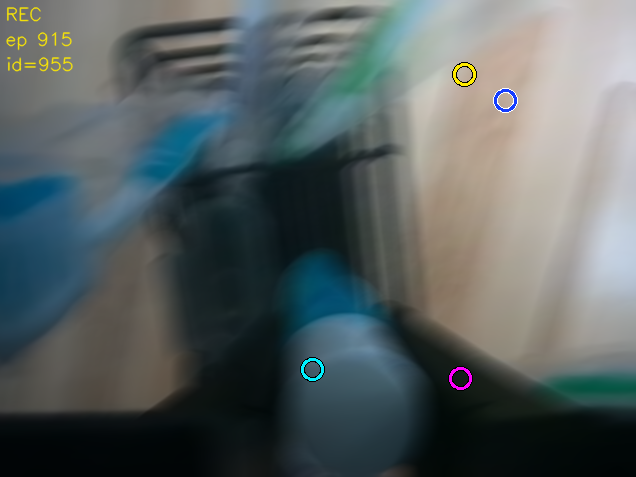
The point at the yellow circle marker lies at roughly 23cm from the camera.
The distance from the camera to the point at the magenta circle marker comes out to 7cm.
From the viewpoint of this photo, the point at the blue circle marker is 23cm away.
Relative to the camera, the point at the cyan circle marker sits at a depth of 7cm.
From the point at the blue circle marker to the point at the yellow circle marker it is 3cm.
